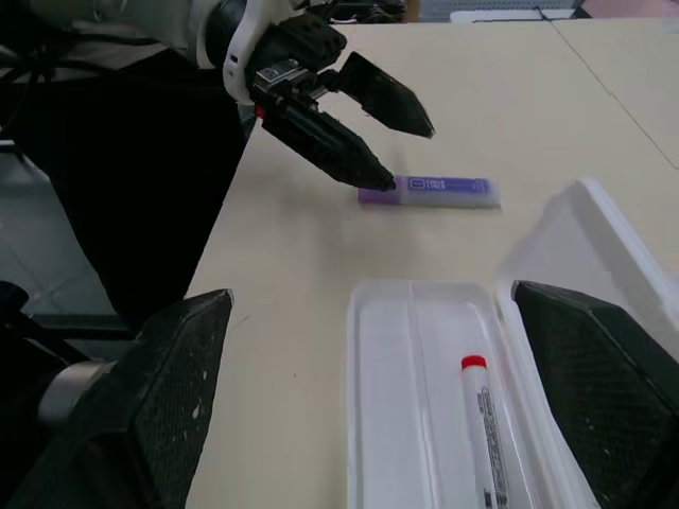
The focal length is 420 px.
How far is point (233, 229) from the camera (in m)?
0.33
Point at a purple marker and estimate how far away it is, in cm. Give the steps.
Pixel: (420, 191)
Endpoints: (428, 206), (429, 178)
Apparent size = sqrt((429 - 428)**2 + (206 - 178)**2) = 28 px
True size ~ 2.4 cm
Depth = focal length * true size / apparent size = 420 * 2.4 / 28 = 36.0 cm
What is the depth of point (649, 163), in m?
0.37
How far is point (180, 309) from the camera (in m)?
0.08
